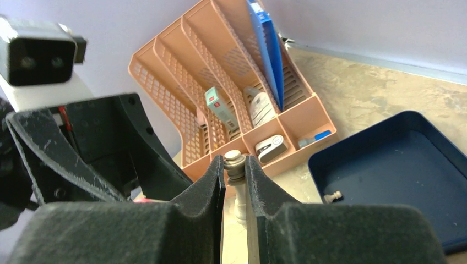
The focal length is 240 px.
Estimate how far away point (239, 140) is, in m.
0.491
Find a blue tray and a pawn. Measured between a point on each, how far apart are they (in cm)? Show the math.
Blue tray: pixel (396, 164), depth ≈ 38.0 cm
Pawn: pixel (330, 197), depth ≈ 39.8 cm
Gap across the image ≈ 11.5 cm
Depth gap = 39.8 - 38.0 = 1.8 cm
Distance = √(gap across the image² + depth gap²) = √(11.5² + 1.8²) = 11.6 cm
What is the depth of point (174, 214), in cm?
3.9
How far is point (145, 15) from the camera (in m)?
0.571
